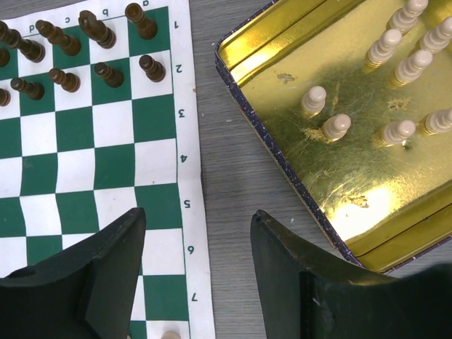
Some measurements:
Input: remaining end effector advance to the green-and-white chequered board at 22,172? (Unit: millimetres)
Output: 105 mm
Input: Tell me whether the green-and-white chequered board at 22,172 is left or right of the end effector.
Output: left
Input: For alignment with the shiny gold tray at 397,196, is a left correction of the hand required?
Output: no
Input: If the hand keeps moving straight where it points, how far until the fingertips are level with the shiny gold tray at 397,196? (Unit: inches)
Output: 1.9 in
